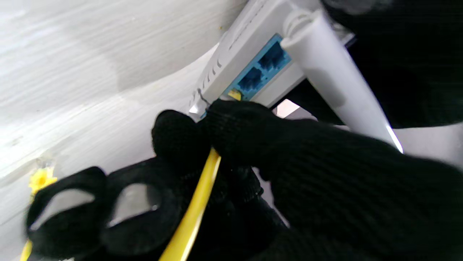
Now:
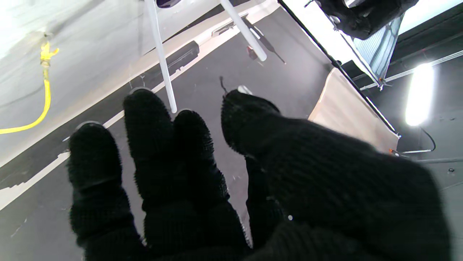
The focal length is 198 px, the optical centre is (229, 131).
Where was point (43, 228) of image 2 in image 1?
out of view
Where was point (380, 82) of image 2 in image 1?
out of view
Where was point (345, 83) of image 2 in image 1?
out of view
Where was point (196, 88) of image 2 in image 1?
hidden
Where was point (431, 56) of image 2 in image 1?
out of view
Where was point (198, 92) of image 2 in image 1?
hidden
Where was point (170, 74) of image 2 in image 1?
hidden
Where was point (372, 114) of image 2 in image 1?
out of view
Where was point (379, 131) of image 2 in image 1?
out of view
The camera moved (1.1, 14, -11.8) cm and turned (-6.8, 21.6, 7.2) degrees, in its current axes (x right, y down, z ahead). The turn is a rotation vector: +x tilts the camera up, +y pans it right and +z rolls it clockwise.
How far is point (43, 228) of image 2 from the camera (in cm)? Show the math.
Same point in image 1: out of view, so can't triangulate
Depth ≈ 39.2 cm
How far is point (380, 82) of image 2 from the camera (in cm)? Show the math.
Same point in image 1: out of view, so can't triangulate
Depth ≈ 152.0 cm
